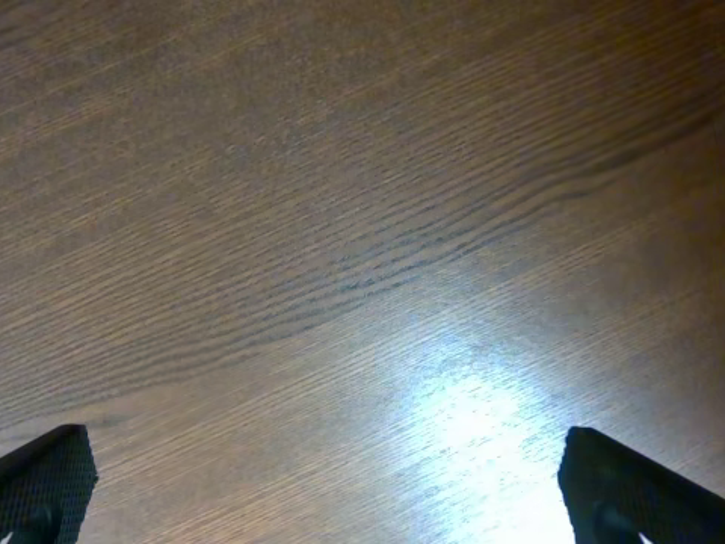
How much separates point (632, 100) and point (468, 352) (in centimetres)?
15.3

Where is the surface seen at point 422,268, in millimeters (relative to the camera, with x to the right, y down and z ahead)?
(30, -2, 253)

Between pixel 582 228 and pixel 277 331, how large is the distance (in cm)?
16.9

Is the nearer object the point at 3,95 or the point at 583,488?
the point at 583,488

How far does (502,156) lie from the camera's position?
0.249 m

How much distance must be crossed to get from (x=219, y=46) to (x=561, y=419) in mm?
270

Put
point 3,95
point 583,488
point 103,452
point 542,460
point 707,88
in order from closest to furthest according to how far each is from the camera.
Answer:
point 583,488 → point 3,95 → point 103,452 → point 707,88 → point 542,460

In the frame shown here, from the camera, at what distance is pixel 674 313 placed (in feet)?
0.965

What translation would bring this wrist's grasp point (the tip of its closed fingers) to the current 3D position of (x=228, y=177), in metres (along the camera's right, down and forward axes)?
(-0.054, -0.078, 0.127)

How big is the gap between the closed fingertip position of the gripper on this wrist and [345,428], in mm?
178

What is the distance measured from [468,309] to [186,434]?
0.161m

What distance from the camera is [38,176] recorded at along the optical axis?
203mm

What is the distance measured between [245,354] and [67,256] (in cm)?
9.5

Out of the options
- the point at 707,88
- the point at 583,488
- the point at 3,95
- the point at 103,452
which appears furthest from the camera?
the point at 707,88

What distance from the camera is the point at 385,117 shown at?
0.232 meters

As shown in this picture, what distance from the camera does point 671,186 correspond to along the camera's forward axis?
0.274 m

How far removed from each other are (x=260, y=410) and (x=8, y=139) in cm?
17.2

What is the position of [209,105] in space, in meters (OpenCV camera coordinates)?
(-0.068, -0.074, 0.213)

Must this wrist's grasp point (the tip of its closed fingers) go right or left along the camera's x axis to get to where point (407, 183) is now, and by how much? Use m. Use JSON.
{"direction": "right", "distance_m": 0.029}

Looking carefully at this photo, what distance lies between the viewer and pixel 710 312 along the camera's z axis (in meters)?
0.300

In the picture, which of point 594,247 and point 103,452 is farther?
point 594,247

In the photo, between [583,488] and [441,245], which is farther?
[441,245]

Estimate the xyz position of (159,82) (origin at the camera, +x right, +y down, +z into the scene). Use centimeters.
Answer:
(-8.9, -8.3, 20.6)

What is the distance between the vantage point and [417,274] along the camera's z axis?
0.832 ft

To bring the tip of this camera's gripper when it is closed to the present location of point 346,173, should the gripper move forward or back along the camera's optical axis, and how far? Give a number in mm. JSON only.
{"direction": "forward", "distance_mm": 139}

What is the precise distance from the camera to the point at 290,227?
0.767 ft

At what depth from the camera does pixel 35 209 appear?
0.206m
